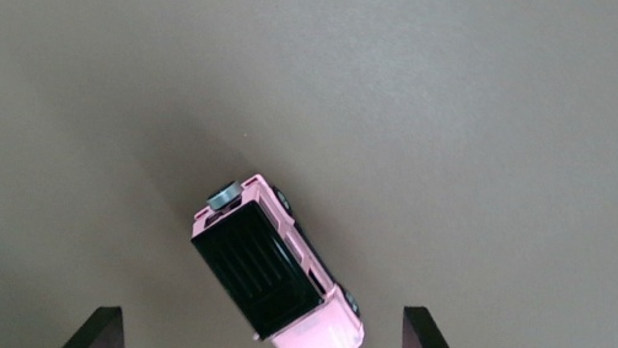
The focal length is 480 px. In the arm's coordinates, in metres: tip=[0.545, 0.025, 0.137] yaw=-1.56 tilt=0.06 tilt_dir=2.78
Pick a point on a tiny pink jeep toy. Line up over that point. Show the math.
Tiny pink jeep toy: at (247, 235)
Going straight down, the gripper lands at: (279, 222)
Offset right in the image ~ -0.017 m
Offset up in the image ~ -0.004 m
Image right, in the arm's axes = (cos(yaw), sin(yaw)) = (cos(-1.56), sin(-1.56)) = (0.011, -1.000)
Image up, in the arm's axes = (-sin(yaw), cos(yaw)) = (1.000, 0.011)
Move = offset right * image right + offset up * image up = -0.017 * (0.011, -1.000) + (-0.004) * (1.000, 0.011) = (-0.004, 0.017) m
Target = tip + move = (0.545, 0.025) + (-0.004, 0.017) = (0.541, 0.042) m
Length of the move = sqrt((-0.004)**2 + 0.017**2) = 0.017 m
Lined up already (within 0.02 m)? 0.017 < 0.02, so yes
